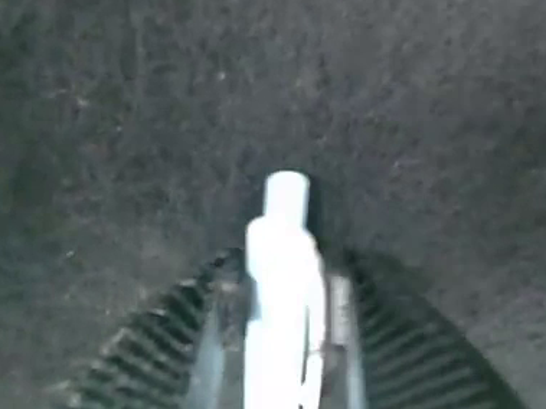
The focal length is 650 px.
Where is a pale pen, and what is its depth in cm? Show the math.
Position in the image: (278, 392)
Opposite edges: (244, 353), (321, 354)
Apparent size = sqrt((321 - 244)^2 + (354 - 353)^2) = 77 px
Physical size: about 1.5 cm
Depth = focal length * physical size / apparent size = 650 * 1.5 / 77 = 12.7 cm
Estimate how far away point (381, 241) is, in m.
0.122
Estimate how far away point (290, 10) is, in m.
0.102
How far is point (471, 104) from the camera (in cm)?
10.8
